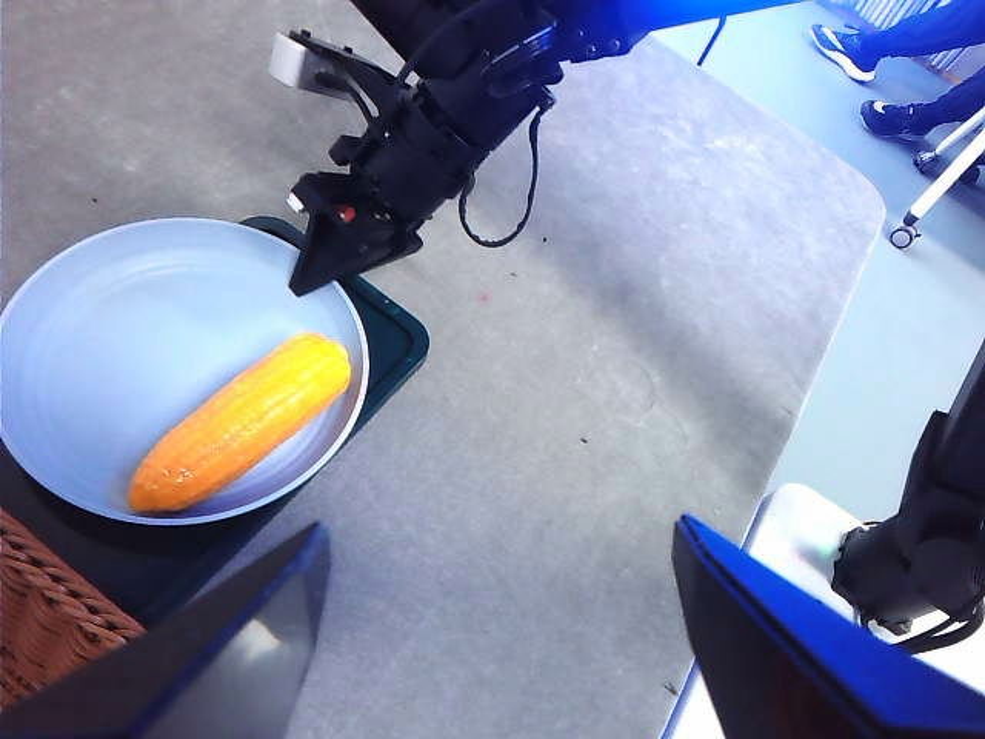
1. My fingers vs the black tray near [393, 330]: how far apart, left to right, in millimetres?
Measured sideways from the fingers, the position of the black tray near [393, 330] is 80 mm left.
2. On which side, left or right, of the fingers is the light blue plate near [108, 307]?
The light blue plate near [108, 307] lies to the gripper's left.
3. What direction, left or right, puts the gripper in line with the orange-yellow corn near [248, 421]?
Relative to my fingers, the orange-yellow corn near [248, 421] is on my left.
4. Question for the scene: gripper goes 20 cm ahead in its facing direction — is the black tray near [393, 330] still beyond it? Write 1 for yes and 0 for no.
1
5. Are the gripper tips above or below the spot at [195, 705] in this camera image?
The gripper tips appear above the spot at [195, 705] in the camera image.
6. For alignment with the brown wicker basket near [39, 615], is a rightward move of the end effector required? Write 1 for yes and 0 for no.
0
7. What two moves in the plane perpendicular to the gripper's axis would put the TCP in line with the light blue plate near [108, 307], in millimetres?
The in-plane displacement from the gripper axis to the light blue plate near [108, 307] amounts to 251 mm left and 47 mm down.
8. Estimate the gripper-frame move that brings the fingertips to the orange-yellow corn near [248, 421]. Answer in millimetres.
The TCP reaches the orange-yellow corn near [248, 421] after a tool-frame translation of 144 mm left, 93 mm down and 251 mm forward.
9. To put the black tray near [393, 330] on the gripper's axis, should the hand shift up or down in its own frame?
To aim directly at the black tray near [393, 330], the end effector must shift, in its own frame, down.
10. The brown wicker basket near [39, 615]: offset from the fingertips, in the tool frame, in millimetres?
The hand-frame displacement from the fingertips to the brown wicker basket near [39, 615] is 203 mm left, 135 mm down and 143 mm forward.
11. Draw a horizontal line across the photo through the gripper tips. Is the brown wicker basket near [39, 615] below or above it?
The brown wicker basket near [39, 615] appears below the gripper tips in the photo.
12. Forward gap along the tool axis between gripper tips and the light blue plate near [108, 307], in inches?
In the pointing direction, the distance still to close between the jaws and the light blue plate near [108, 307] is 12.8 in.
